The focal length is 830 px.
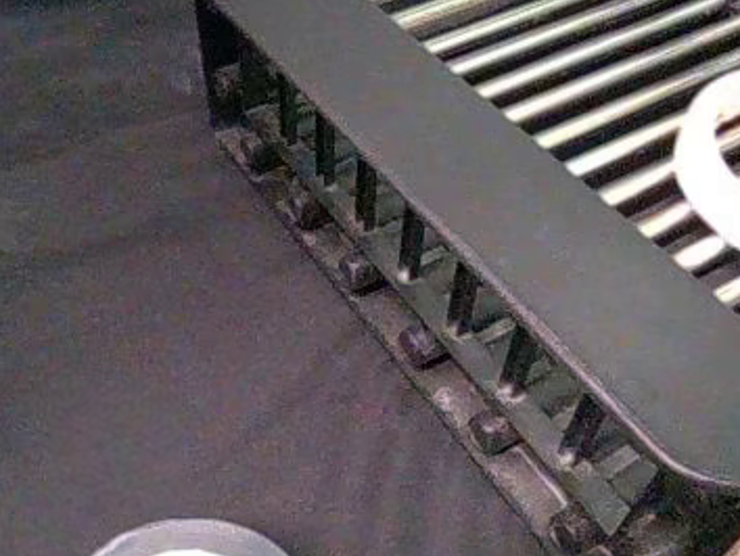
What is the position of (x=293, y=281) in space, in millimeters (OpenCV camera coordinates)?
(-24, 1, 262)

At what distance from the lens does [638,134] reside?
0.947 feet

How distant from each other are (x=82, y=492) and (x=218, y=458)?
1.44 inches

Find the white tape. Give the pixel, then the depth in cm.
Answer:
(724,128), 29.6 cm

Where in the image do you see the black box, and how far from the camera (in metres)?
(483, 191), 0.159 metres

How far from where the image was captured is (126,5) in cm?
37.0

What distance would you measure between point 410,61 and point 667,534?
114 millimetres

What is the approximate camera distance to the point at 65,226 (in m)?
0.275

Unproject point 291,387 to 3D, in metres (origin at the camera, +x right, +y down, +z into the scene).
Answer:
(-0.023, 0.032, 0.233)

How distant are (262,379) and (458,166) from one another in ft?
0.327

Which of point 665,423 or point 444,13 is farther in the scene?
point 444,13

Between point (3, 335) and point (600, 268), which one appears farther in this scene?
point (3, 335)

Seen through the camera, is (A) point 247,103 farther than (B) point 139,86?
No

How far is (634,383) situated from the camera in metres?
0.129

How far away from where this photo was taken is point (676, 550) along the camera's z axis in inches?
6.38

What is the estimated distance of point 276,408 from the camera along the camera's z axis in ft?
0.749

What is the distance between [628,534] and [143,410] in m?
0.131

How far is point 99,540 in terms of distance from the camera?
0.654 feet

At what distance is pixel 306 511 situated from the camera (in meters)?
0.207
